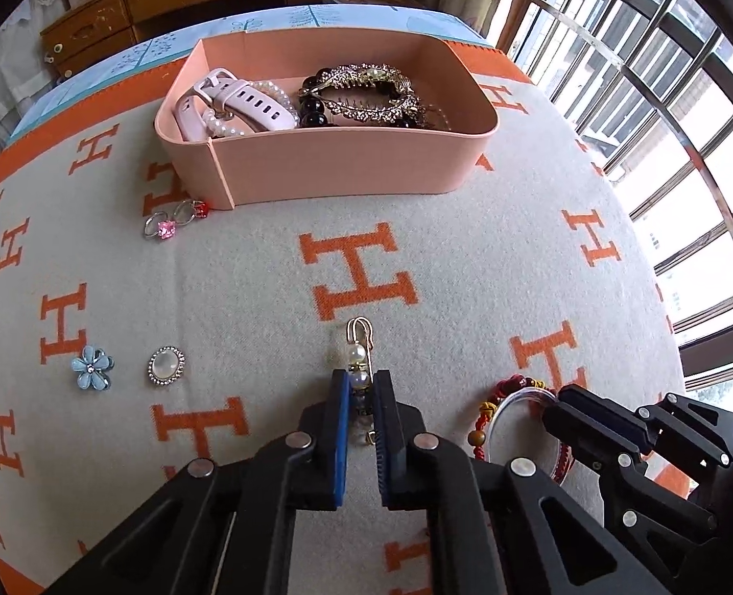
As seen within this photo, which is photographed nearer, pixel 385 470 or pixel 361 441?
pixel 385 470

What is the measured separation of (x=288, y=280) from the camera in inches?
5.50

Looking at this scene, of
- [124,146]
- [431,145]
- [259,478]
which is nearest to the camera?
[259,478]

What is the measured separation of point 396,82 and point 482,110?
0.214ft

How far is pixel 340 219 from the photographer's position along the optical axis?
0.505ft

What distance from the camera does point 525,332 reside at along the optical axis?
14.7cm

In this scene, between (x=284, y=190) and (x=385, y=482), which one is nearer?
(x=385, y=482)

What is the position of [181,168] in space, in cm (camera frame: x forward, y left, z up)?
(12.0, 8.7, 6.2)

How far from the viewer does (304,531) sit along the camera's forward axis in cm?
10.3

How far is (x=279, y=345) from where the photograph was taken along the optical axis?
129 mm

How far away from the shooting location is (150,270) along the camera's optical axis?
132 millimetres

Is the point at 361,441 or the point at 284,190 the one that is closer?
the point at 361,441

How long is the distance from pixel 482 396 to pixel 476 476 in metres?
0.069

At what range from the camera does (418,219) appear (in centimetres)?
16.0

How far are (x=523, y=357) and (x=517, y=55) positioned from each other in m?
0.970

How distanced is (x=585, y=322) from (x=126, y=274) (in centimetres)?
26.0

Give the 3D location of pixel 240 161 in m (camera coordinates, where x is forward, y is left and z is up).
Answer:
(0.120, 0.054, 0.060)

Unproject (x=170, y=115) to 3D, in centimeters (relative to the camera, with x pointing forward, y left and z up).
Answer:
(11.9, 10.0, 9.5)

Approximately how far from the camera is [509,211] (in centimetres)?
17.2

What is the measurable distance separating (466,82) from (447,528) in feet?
0.705

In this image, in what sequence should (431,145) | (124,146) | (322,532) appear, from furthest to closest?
(124,146) → (431,145) → (322,532)

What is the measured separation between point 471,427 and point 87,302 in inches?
8.16

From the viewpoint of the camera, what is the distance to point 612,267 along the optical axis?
0.173 meters
